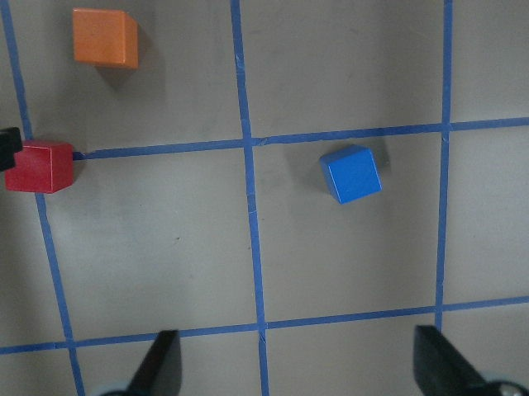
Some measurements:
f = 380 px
Input: How far in front of the tool tip does the red block at <43, 169> sit along the tool axis, ignoring sideways offset (mm)? Answer in a sentence.
Output: Looking down the gripper's axis, the fingertips are behind the red block at <43, 169> by 239 mm.
Input: Can you see if the red block at <43, 169> is left of the fingertips?
Output: Yes.
Input: How far is the blue block at <350, 168> from my fingertips (mm)? Answer in a sentence.
Output: Measured at the fingertips, my distance to the blue block at <350, 168> is 279 mm.
